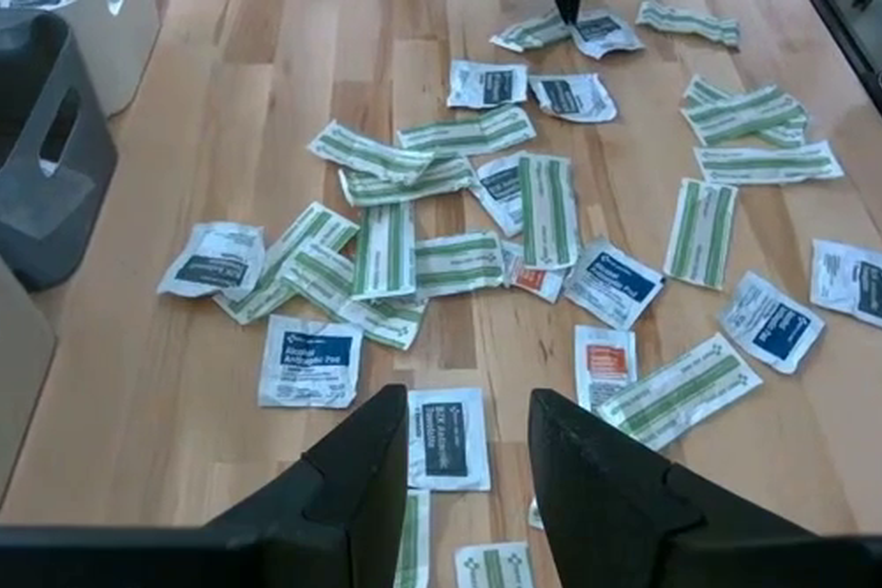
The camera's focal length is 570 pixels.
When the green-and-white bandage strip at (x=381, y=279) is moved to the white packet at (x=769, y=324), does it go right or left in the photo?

right

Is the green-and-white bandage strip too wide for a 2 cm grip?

yes

